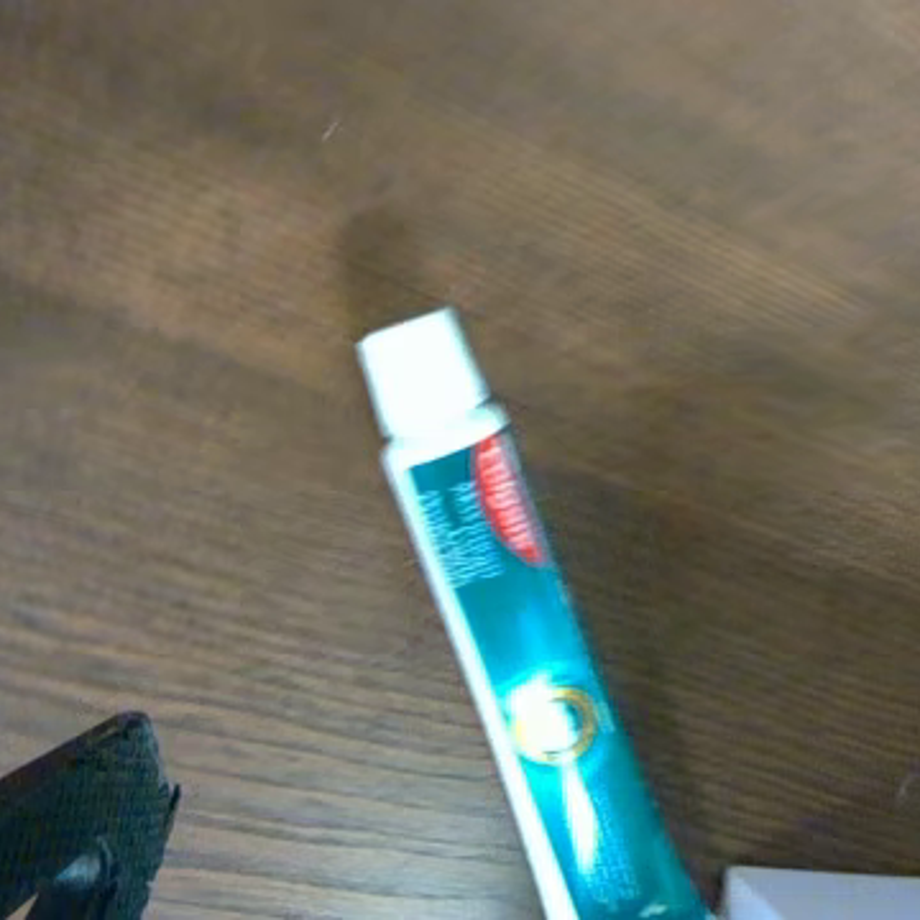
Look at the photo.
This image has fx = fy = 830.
What's the white cap's width?
=> 19 mm
